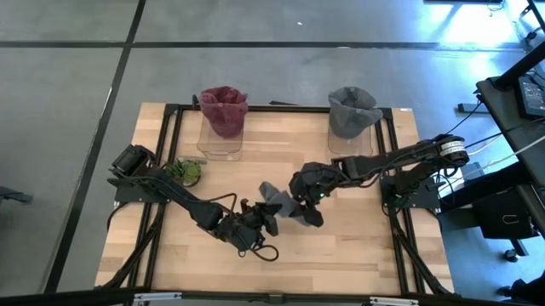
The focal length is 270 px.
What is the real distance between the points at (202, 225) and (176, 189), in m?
0.122
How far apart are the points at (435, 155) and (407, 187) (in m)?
0.266
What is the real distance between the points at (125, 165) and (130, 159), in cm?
1.8
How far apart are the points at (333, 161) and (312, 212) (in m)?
0.154
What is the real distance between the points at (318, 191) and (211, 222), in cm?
30.8
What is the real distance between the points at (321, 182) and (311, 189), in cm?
7.1
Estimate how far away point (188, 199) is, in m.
0.700
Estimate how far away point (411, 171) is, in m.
0.864
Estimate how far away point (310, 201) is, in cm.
79.9
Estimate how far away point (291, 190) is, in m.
0.779
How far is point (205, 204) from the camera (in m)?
0.721
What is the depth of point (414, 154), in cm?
67.4
